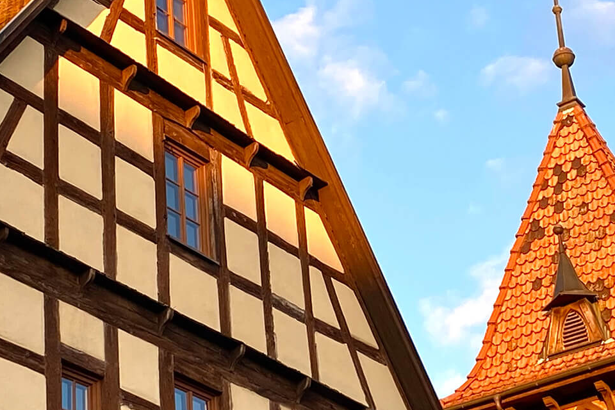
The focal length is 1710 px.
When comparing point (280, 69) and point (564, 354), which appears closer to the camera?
point (280, 69)

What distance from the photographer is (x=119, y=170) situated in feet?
54.8

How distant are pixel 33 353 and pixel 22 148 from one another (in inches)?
82.4

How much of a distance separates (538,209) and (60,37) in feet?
58.8

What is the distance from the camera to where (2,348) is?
14.2m

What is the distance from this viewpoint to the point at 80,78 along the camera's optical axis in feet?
55.3

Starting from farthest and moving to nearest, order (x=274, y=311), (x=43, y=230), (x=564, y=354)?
(x=564, y=354) → (x=274, y=311) → (x=43, y=230)

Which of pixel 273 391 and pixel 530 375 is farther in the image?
pixel 530 375

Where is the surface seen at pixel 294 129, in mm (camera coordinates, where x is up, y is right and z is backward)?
(883, -154, -20052)

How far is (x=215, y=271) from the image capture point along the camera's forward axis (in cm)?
1745

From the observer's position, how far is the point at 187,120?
18.1m

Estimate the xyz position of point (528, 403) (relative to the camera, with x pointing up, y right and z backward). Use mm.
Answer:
(-3408, 3792, -29198)

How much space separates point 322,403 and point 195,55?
13.6 feet

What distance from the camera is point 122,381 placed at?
15398 millimetres

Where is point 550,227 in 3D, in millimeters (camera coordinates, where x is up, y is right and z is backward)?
(-423, 4644, -32624)

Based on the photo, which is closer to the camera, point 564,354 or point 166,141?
point 166,141

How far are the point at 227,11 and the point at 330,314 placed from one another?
12.7 ft

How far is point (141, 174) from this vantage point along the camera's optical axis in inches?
669

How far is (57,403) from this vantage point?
47.6 feet

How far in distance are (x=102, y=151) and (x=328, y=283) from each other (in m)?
3.82

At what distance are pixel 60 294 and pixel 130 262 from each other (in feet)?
4.04

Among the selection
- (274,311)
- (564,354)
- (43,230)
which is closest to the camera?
(43,230)

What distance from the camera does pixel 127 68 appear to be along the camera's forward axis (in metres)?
17.4
